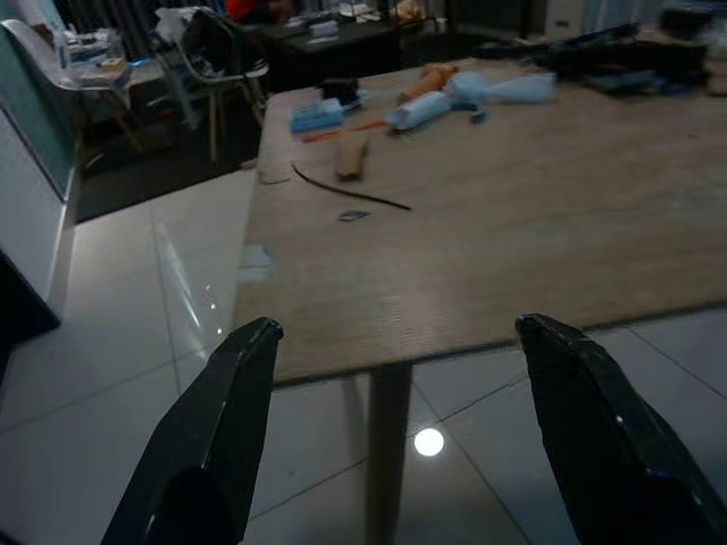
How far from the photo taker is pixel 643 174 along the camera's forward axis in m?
0.438

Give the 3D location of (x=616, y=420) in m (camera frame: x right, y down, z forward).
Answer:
(0.038, 0.023, 0.073)

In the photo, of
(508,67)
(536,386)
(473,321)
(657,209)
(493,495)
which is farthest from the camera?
(493,495)

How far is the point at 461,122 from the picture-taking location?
0.619 metres

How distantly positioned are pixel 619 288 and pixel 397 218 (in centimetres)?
20.3

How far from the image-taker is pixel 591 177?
0.447 meters

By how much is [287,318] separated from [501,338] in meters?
0.157

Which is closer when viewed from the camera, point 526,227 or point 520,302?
point 520,302

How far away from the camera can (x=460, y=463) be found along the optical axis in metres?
1.025

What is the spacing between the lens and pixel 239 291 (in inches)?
15.38

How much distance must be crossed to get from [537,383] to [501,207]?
347mm

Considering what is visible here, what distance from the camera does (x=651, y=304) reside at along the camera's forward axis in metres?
0.306

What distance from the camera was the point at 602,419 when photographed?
76 millimetres

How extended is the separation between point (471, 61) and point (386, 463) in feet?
2.285

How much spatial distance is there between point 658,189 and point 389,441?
0.375 metres

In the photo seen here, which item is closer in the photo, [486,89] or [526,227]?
[526,227]

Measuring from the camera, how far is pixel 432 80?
702mm

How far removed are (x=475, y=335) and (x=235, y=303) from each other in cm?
19.5

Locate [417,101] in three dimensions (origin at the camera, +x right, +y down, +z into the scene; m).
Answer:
(0.062, -0.238, 0.641)

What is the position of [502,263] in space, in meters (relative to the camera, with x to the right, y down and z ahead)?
(0.102, -0.007, 0.363)

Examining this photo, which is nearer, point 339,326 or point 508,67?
point 339,326

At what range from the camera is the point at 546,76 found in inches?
24.98

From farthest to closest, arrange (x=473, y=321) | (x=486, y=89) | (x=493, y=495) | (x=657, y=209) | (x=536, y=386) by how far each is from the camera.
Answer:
(x=493, y=495)
(x=486, y=89)
(x=657, y=209)
(x=473, y=321)
(x=536, y=386)
